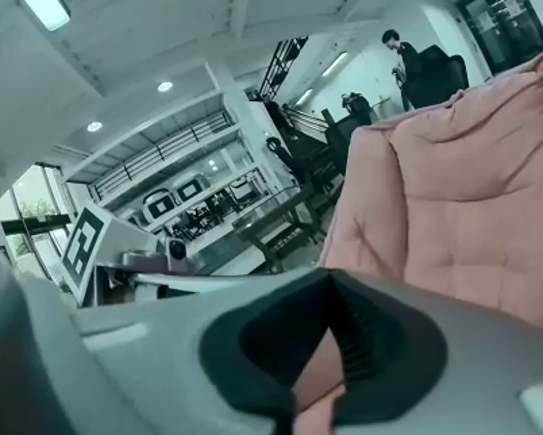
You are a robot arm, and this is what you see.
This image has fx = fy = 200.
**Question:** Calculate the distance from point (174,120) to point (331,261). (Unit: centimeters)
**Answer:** 227.3 cm

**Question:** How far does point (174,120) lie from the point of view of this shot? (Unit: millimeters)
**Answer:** 2062 mm

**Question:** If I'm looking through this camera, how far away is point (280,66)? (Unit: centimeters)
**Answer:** 445.2 cm

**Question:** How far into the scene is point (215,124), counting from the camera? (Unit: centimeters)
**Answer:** 247.3 cm

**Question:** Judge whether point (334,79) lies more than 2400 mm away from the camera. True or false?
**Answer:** true

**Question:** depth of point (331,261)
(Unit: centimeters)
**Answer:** 49.4 cm

